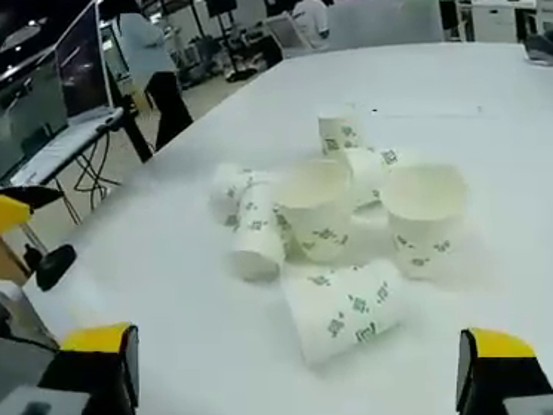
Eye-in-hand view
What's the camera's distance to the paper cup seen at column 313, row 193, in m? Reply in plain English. The depth of the paper cup seen at column 313, row 193 is 0.266 meters.
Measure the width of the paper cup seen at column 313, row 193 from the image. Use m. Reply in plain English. The span of the paper cup seen at column 313, row 193 from edge to edge is 0.062 meters.
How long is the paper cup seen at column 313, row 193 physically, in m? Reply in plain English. The real-world length of the paper cup seen at column 313, row 193 comes to approximately 0.099 meters.
